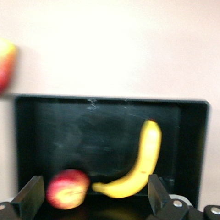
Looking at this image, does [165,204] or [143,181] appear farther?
[143,181]

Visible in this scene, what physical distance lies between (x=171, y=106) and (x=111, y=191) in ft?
0.726

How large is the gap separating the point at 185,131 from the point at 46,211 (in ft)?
1.078

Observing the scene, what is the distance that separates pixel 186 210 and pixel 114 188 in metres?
0.296

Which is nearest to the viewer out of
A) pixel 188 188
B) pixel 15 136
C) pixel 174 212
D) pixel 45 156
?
pixel 174 212

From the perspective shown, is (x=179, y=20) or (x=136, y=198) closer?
(x=179, y=20)

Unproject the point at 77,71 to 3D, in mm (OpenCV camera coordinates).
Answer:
(-70, -82, 377)

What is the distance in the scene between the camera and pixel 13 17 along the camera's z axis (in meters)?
0.360

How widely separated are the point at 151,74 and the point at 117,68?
74mm

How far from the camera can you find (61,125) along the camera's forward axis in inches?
15.49

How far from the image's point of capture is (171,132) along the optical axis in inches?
15.55

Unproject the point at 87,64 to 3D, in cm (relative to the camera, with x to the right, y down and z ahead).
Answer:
(-4.7, -9.6, 37.5)

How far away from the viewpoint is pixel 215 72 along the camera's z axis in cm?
37.8

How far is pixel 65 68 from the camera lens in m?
0.376

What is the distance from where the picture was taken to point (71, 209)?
36.6 centimetres

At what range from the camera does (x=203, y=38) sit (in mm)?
368

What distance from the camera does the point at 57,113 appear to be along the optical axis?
0.389 m
